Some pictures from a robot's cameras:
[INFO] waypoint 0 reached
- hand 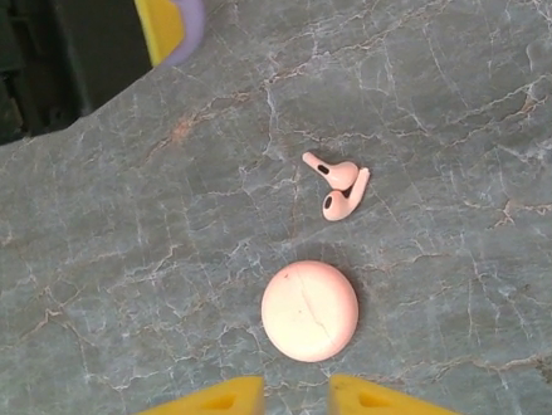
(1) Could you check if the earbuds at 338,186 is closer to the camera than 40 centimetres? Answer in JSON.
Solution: {"result": true}
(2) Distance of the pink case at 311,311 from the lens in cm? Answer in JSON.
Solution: {"result_cm": 23.5}
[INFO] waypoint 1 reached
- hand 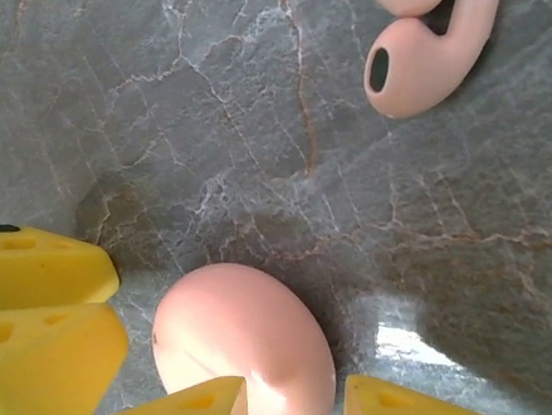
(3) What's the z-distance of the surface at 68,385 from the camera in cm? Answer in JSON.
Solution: {"result_cm": 11.5}
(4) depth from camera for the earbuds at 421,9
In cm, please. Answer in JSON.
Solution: {"result_cm": 7.4}
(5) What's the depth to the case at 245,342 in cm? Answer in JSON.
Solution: {"result_cm": 10.2}
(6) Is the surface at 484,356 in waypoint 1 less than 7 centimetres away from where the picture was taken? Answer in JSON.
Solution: {"result": false}
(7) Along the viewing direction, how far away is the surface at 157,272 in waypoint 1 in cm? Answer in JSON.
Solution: {"result_cm": 14.7}
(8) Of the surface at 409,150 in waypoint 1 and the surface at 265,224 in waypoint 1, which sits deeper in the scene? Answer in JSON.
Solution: {"result": "surface at 265,224 in waypoint 1"}
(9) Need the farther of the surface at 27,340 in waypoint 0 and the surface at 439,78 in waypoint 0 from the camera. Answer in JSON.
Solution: {"result": "surface at 27,340 in waypoint 0"}
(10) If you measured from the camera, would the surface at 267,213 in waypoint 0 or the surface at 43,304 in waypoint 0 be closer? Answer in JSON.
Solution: {"result": "surface at 267,213 in waypoint 0"}
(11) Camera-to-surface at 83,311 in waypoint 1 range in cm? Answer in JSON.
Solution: {"result_cm": 12.0}
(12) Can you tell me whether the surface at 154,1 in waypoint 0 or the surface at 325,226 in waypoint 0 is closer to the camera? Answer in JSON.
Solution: {"result": "surface at 154,1 in waypoint 0"}
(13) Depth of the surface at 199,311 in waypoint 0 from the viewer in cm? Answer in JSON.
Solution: {"result_cm": 28.5}
